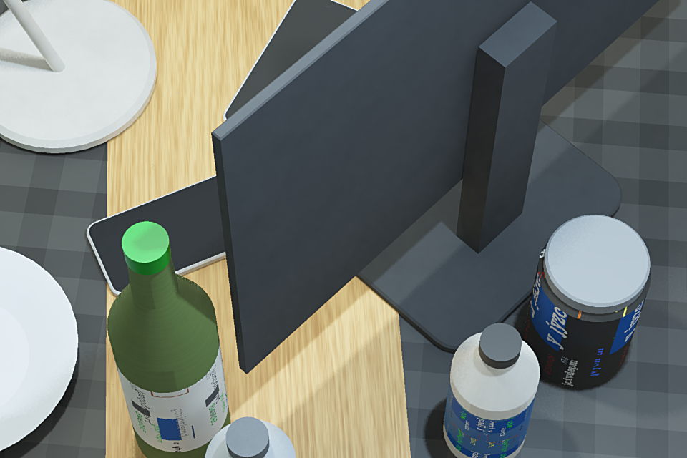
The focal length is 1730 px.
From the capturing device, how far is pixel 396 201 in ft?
4.213

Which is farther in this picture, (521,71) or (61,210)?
(61,210)

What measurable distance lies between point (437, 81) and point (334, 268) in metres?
0.171

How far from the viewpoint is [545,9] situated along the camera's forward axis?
1261mm

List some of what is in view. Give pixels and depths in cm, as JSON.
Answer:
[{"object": "jar", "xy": [587, 300], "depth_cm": 126.1}]

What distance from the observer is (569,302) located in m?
1.269

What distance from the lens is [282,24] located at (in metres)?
1.547

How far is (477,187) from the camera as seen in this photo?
1349 millimetres

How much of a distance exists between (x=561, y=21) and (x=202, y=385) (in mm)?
383

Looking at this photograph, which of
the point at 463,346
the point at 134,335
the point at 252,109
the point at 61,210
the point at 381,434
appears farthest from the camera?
the point at 61,210

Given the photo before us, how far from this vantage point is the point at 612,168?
1.484 meters

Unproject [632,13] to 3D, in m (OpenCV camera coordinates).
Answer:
(0.238, -0.177, 1.420)

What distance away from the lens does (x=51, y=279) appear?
140.4 cm

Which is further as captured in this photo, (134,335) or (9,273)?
(9,273)

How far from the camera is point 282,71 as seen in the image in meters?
1.522

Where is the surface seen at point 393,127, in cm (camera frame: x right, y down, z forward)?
(3.4, -6.9, 118.5)

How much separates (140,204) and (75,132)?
8.8 cm

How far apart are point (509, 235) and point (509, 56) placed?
271mm
